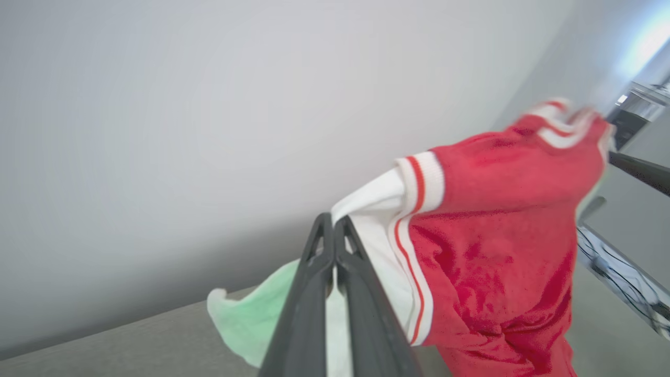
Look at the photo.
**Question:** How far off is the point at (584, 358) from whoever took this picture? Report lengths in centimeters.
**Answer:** The depth is 36.4 cm.

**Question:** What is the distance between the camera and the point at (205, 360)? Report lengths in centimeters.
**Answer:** Its depth is about 22.9 cm.

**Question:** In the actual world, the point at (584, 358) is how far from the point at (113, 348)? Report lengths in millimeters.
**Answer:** I get 607 mm.

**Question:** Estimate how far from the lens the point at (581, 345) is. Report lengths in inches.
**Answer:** About 15.1 in from the camera.

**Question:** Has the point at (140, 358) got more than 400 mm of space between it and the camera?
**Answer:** Nope.

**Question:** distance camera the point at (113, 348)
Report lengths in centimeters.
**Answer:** Somewhere near 21.7 cm.

